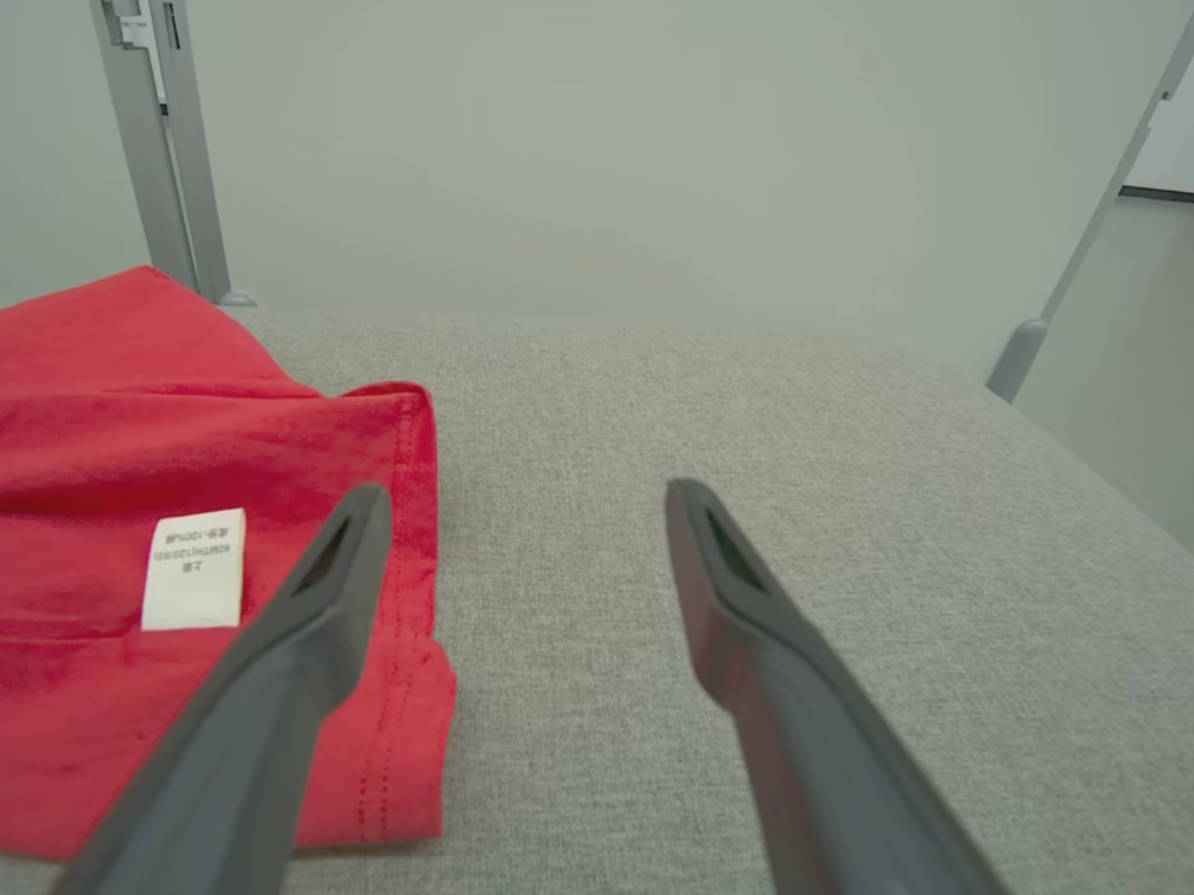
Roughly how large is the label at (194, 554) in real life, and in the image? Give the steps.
Physical span ≈ 3.1 cm
Edge pixels: (190, 627), (197, 514)
Span in the image = sqrt((197 - 190)^2 + (627 - 514)^2) = 113 px
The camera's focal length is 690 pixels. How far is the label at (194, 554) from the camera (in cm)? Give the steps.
Distance from the camera = focal length * physical span / span in the image = 690 * 3.1 / 113 = 18.9 cm
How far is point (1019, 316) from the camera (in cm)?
82.6
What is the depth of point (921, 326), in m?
0.817
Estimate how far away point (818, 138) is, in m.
0.679
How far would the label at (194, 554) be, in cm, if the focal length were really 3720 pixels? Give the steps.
Distance from the camera = focal length * physical span / span in the image = 3720 * 3.1 / 113 = 102.1 cm
